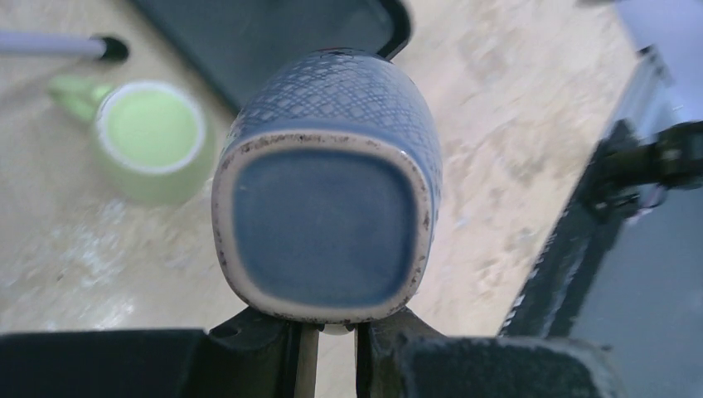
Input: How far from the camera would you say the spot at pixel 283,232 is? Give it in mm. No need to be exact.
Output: Approximately 68 millimetres.
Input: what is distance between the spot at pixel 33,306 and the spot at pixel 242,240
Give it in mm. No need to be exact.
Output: Approximately 289 millimetres.
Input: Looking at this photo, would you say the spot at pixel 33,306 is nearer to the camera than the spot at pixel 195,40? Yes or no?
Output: Yes.
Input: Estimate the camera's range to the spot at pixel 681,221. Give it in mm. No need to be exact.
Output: Approximately 695 millimetres.
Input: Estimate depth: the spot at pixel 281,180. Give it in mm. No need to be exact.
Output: Approximately 65 millimetres.
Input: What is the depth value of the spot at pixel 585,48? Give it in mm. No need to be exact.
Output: Approximately 604 millimetres.
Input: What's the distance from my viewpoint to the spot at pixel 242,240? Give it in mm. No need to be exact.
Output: Approximately 70 millimetres.
